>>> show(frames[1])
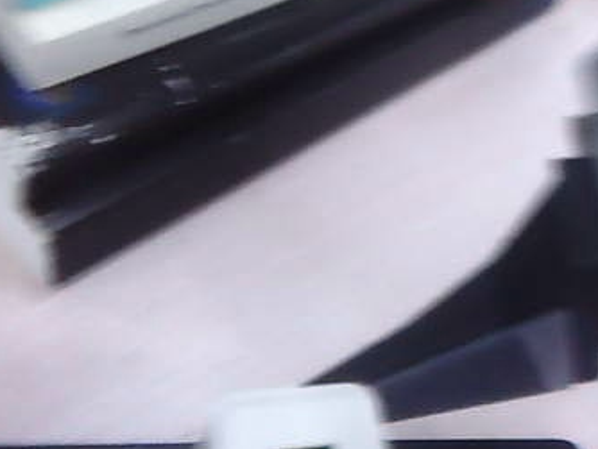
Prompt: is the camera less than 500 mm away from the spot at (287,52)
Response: Yes.

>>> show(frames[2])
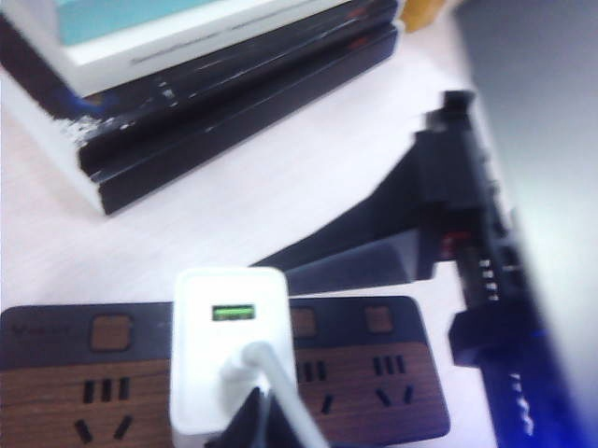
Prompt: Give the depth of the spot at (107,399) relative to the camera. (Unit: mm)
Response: 166 mm.

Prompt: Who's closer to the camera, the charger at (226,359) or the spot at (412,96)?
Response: The charger at (226,359).

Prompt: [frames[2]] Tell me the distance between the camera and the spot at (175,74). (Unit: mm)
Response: 235 mm.

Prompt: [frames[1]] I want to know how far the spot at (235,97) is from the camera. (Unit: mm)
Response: 285 mm.

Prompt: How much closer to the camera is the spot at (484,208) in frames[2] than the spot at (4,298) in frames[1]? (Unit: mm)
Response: 143 mm.

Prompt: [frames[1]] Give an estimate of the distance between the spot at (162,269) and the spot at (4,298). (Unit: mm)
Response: 49 mm.

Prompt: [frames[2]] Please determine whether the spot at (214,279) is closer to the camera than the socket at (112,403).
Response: Yes.

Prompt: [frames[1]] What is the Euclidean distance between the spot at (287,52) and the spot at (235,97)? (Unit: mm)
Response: 27 mm.

